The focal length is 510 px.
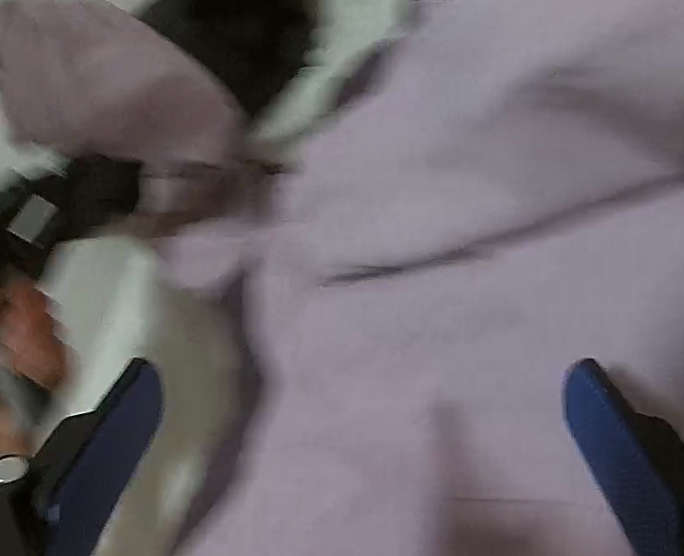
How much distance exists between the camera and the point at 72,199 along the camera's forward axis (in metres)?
0.353

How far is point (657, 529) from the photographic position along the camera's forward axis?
0.225ft

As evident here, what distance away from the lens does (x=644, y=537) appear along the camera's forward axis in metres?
0.073

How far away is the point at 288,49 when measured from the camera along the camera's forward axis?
587 mm

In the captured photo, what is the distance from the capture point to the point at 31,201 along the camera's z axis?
327 millimetres

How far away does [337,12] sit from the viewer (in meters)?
0.596

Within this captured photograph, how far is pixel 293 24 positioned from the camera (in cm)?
59.0
